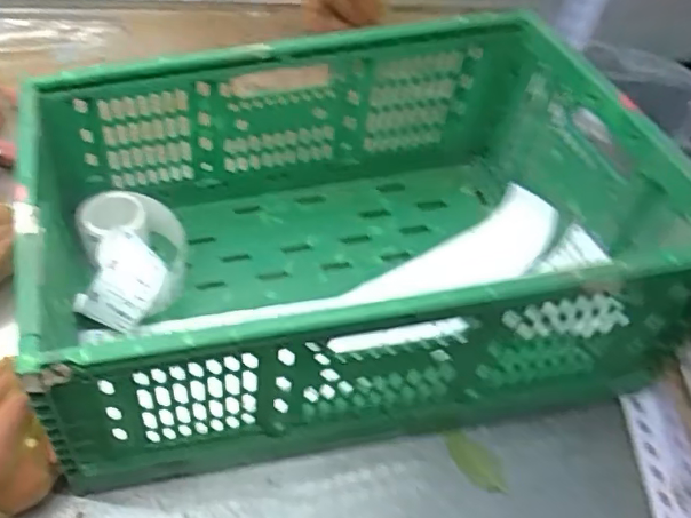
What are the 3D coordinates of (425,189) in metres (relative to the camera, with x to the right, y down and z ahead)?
(0.092, -0.088, 0.887)

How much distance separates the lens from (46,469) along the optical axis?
512 mm

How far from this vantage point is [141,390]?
48.4 cm

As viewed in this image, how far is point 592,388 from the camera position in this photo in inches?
27.01

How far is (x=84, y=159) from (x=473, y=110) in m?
0.47

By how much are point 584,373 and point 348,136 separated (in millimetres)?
367

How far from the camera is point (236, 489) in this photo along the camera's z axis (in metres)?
0.59

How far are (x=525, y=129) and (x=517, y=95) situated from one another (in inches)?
1.59

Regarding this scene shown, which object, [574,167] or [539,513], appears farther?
[574,167]

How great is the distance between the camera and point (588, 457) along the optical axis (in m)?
0.67

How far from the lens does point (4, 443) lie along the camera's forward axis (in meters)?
0.50

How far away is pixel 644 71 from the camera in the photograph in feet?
3.68

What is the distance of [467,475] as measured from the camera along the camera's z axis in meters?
0.63

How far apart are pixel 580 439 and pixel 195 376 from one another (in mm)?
395

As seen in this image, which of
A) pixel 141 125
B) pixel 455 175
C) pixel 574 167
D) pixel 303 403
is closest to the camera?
pixel 303 403

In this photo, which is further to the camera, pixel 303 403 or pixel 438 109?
pixel 438 109

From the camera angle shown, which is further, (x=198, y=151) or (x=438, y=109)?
(x=438, y=109)

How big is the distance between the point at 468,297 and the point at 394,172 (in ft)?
1.38

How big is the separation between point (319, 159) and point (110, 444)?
0.45 m

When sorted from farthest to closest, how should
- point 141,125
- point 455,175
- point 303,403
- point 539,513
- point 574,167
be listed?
point 455,175
point 574,167
point 141,125
point 539,513
point 303,403

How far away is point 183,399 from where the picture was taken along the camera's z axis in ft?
1.67

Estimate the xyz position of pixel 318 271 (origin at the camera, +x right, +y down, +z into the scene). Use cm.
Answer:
(-3.6, 1.5, 77.9)

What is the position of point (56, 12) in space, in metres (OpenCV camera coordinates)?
(-0.517, -0.447, 1.113)
